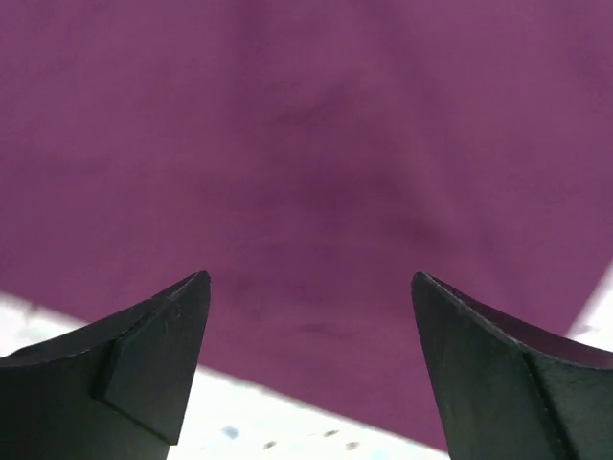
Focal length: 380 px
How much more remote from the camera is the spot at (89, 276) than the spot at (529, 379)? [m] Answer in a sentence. Along the depth axis, the spot at (89, 276) lies beyond the spot at (529, 379) by 0.196 metres.
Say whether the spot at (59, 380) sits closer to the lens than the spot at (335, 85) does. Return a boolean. True
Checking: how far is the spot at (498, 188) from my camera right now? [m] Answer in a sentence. The spot at (498, 188) lies at roughly 0.228 metres from the camera.
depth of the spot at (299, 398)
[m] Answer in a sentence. The distance from the camera to the spot at (299, 398) is 0.283 metres.
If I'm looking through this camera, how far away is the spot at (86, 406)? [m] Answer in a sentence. Relative to the camera, the spot at (86, 406) sits at a depth of 0.069 metres.
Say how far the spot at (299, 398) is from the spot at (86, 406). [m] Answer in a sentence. The real-world distance between the spot at (299, 398) and the spot at (86, 406) is approximately 0.235 metres.
